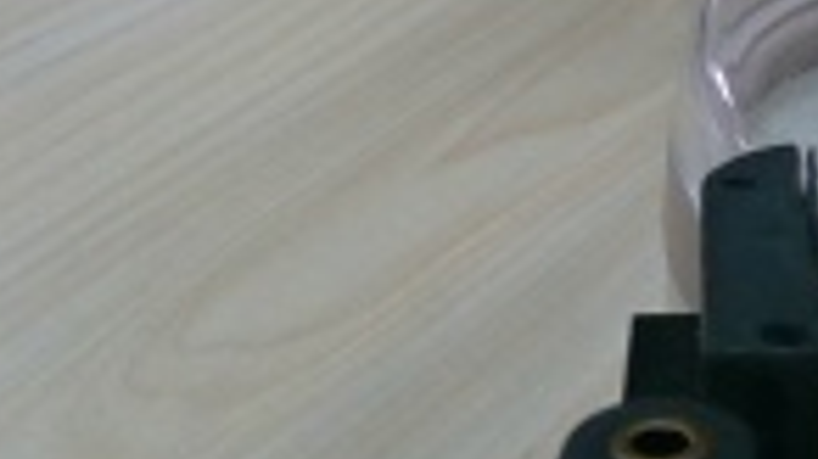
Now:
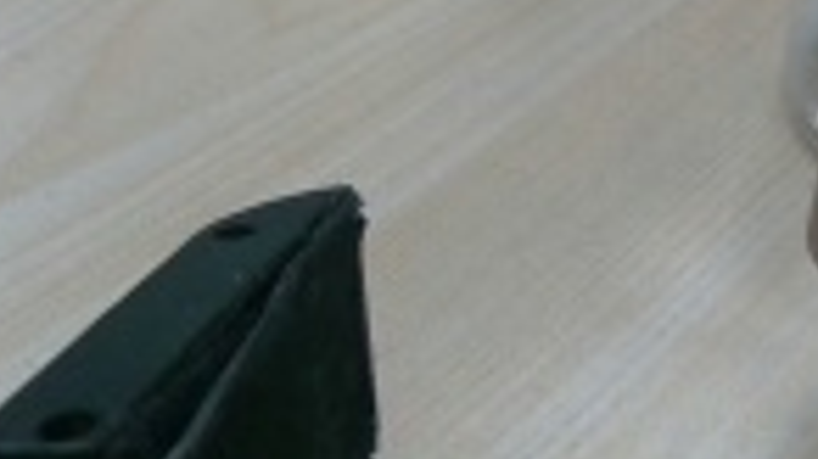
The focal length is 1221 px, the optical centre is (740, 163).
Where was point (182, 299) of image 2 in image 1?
on the gripper
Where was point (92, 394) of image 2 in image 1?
on the gripper
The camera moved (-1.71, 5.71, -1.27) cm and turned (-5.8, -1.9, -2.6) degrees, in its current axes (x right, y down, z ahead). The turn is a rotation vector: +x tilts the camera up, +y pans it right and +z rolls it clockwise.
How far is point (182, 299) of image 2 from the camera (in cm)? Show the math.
In image 1: it moves with the camera, so can't triangulate
Estimated depth ~ 7.8 cm
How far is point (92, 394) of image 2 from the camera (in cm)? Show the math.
In image 1: it moves with the camera, so can't triangulate
Estimated depth ~ 6.6 cm
